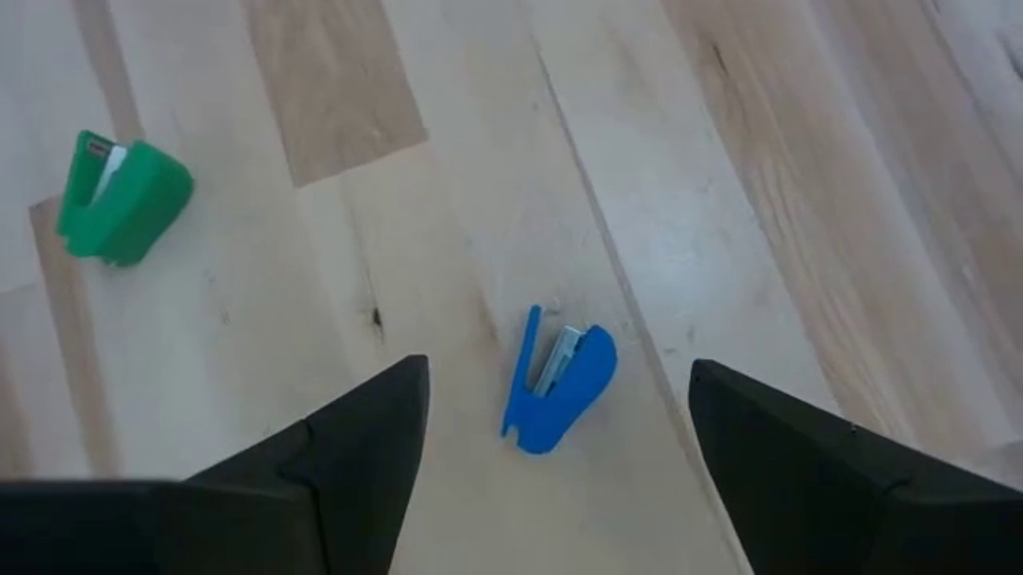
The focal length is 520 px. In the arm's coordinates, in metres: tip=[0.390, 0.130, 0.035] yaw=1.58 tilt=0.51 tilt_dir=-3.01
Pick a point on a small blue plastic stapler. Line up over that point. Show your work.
Small blue plastic stapler: pixel (553, 380)
Where the gripper would land: (559, 375)
Offset right in the picture: about -0.001 m
Offset up in the picture: about -0.002 m
Picture right, in the arm's axes = (cos(yaw), sin(yaw)) = (cos(1.58), sin(1.58)) = (-0.009, 1.000)
Picture up, in the arm's axes = (-sin(yaw), cos(yaw)) = (-1.000, -0.009)
Move = offset right * picture right + offset up * picture up = -0.001 * (-0.009, 1.000) + (-0.002) * (-1.000, -0.009) = (0.002, -0.001) m
Goal = tip + move = (0.390, 0.130) + (0.002, -0.001) = (0.392, 0.129) m
Length of the move = sqrt(0.002^2 + (-0.001)^2) = 0.002 m
Lined up to begin with (within 0.02 m)? 0.002 < 0.02, so yes
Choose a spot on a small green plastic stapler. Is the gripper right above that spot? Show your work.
Small green plastic stapler: pixel (122, 197)
Where the gripper would land: (559, 375)
Offset right in the picture: about -0.130 m
Offset up in the picture: about 0.052 m
Picture right, in the arm's axes = (cos(yaw), sin(yaw)) = (cos(1.58), sin(1.58)) = (-0.009, 1.000)
Picture up, in the arm's axes = (-sin(yaw), cos(yaw)) = (-1.000, -0.009)
Move = offset right * picture right + offset up * picture up = -0.130 * (-0.009, 1.000) + 0.052 * (-1.000, -0.009) = (-0.051, -0.130) m
Goal = tip + move = (0.390, 0.130) + (-0.051, -0.130) = (0.339, 0.000) m
Length of the move = sqrt((-0.051)^2 + (-0.130)^2) = 0.140 m
Lined up (within 0.02 m)? 0.140 >= 0.02, so no
